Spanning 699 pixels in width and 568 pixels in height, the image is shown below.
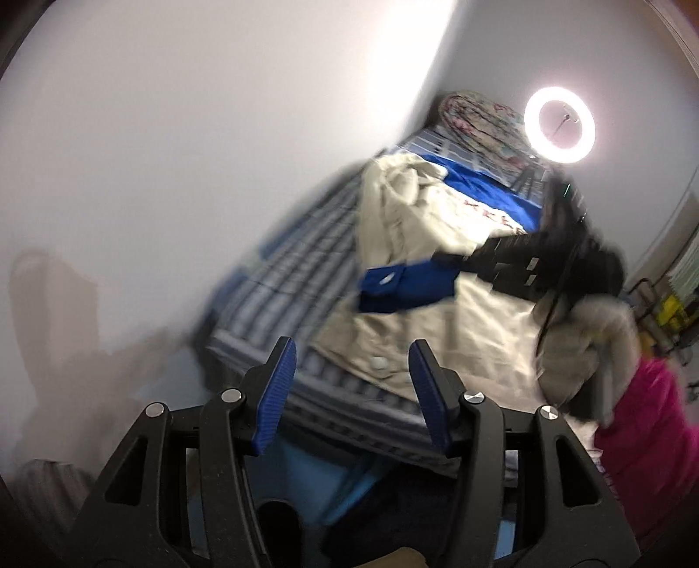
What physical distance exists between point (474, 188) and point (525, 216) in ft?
0.62

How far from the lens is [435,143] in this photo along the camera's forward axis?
107.3 cm

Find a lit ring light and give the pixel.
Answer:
[559, 126]

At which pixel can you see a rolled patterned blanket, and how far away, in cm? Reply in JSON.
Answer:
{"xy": [476, 118], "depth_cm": 110.5}

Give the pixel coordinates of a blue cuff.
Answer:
[393,286]

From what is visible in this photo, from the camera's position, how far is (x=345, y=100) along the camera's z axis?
1.228 ft

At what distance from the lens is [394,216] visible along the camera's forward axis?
17.97 inches

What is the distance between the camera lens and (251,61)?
0.552 feet

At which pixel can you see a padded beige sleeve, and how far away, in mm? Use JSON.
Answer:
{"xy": [375, 215], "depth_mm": 451}

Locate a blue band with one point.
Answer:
[485,192]

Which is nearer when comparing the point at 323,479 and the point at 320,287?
the point at 320,287

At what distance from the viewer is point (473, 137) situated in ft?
3.86

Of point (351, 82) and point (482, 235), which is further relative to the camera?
point (482, 235)

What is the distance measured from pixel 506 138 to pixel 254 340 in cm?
148.6

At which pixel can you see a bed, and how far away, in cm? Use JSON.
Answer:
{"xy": [280, 280], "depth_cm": 32.8}

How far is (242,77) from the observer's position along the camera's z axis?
174 millimetres

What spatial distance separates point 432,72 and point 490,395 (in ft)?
3.52

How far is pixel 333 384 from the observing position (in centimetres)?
26.2

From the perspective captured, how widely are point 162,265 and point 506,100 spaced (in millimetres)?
1936

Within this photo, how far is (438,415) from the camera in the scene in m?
0.07

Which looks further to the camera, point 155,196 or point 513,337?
point 513,337

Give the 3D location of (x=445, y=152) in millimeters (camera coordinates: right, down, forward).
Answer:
(408, -540, 1014)

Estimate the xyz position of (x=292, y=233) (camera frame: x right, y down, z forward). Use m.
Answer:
(-0.086, -0.066, 0.390)
